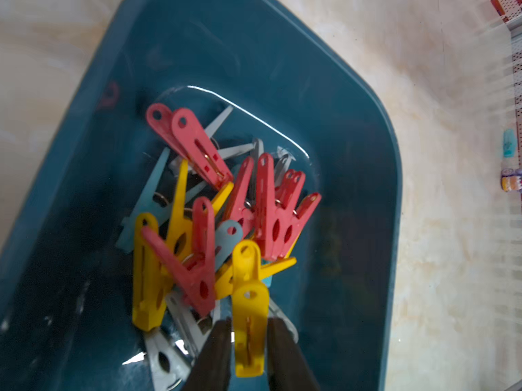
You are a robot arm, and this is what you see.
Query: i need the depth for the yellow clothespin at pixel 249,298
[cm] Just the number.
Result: 9.3
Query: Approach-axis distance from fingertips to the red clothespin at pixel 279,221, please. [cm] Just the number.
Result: 4.9
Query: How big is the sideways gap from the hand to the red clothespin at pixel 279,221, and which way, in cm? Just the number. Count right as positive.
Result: 1.8
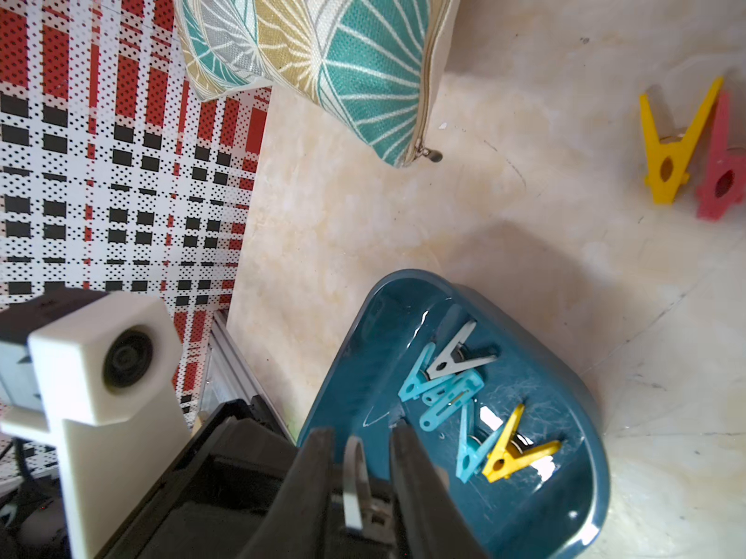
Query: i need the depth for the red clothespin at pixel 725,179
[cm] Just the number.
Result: 14.4
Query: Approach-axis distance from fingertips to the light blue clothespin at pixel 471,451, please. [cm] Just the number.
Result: 8.7
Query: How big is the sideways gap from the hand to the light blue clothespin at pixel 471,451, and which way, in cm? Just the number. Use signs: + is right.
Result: 7.6
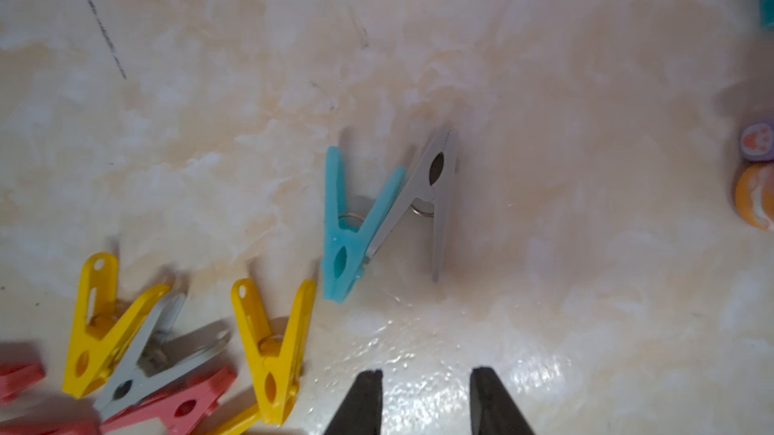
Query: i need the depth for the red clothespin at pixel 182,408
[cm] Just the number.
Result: 13.3
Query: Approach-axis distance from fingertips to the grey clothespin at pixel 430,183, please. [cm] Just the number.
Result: 5.5
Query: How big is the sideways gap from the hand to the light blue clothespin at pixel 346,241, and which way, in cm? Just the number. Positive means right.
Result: -3.5
